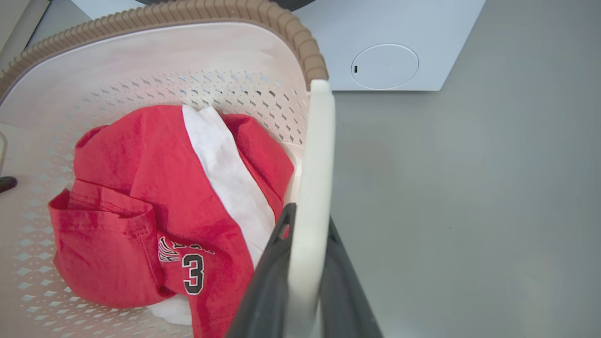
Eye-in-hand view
(1) What is the distance between the camera and the spot at pixel 108,180?
(1) 1.9 inches
(2) 14.6 inches
(3) 7.3 inches
(4) 3.7 inches
Solution: 3
